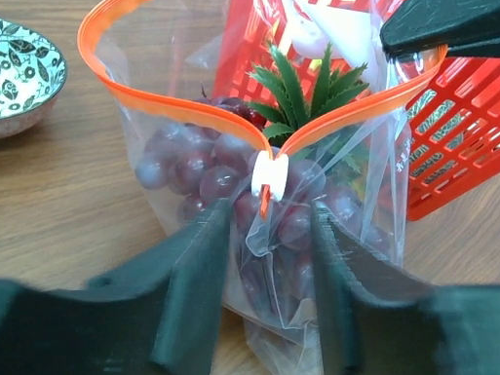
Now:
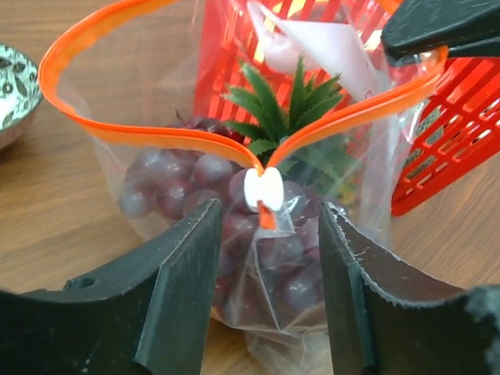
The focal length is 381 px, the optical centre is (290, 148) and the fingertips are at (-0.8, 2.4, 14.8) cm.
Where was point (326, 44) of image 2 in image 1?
[351, 33]
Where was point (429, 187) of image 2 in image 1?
[446, 193]
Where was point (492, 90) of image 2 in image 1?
out of view
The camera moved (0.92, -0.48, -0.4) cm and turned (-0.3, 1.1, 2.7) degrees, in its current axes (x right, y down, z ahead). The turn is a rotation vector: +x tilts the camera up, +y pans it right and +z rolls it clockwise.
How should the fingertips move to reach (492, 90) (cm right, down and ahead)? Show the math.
In image 1: out of view, so can't triangulate
Depth ~ 28.2 cm
Right of the camera ~ 15.1 cm
Down from the camera ~ -4.4 cm
Offset = (right, down, depth) - fingertips = (15.1, -4.4, 28.2) - (-0.8, 2.4, 14.8) = (15.9, -6.8, 13.4) cm
Between the fingers? no
